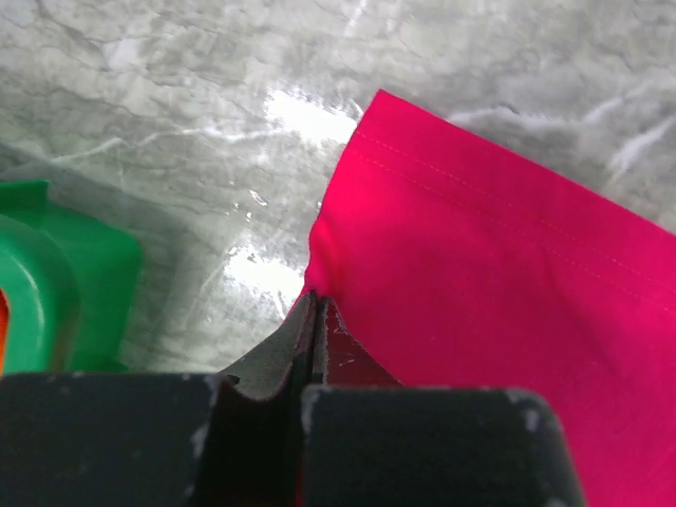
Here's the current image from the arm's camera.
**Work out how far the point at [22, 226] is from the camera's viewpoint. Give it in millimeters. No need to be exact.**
102 mm.

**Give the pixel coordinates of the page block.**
Not found.

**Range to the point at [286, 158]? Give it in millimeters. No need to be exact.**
142 mm.

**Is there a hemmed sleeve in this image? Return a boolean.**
True

